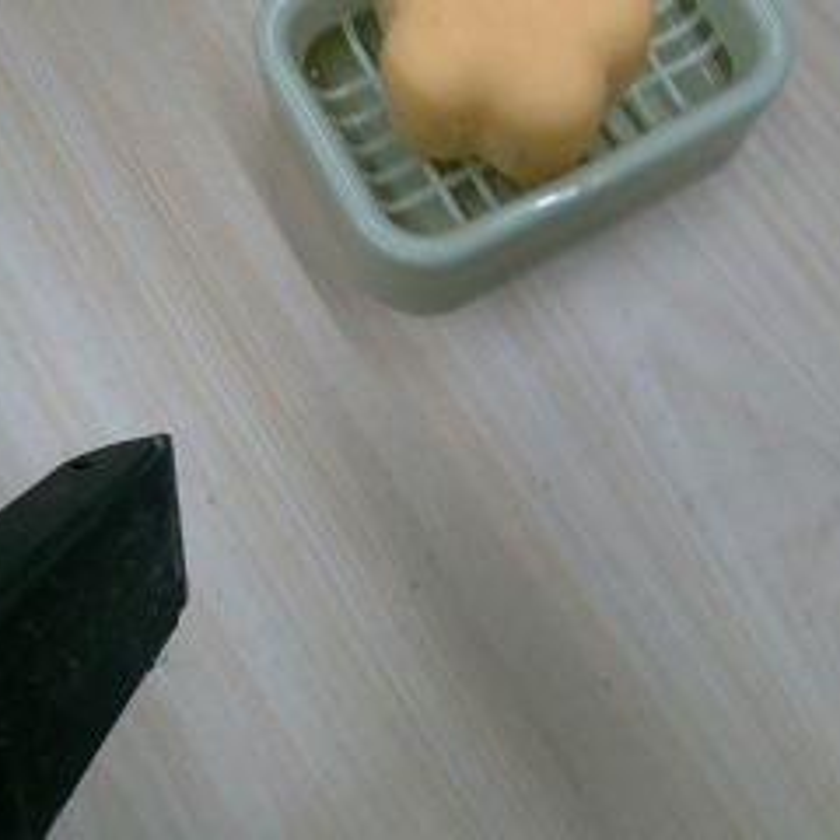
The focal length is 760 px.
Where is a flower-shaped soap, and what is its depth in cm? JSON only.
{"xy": [505, 71], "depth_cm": 16.2}
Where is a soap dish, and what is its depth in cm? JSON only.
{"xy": [442, 229], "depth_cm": 19.1}
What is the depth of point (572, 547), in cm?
19.8
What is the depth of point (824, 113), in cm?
22.2
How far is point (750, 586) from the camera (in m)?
0.198
